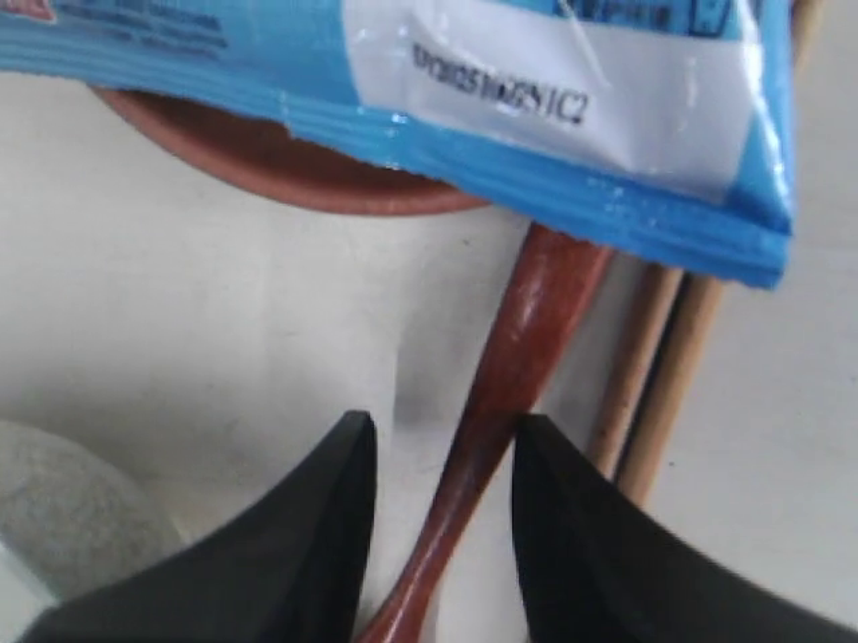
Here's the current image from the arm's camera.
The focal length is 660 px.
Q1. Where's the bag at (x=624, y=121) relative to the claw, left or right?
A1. right

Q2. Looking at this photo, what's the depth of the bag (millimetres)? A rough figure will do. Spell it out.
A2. sixty-seven millimetres

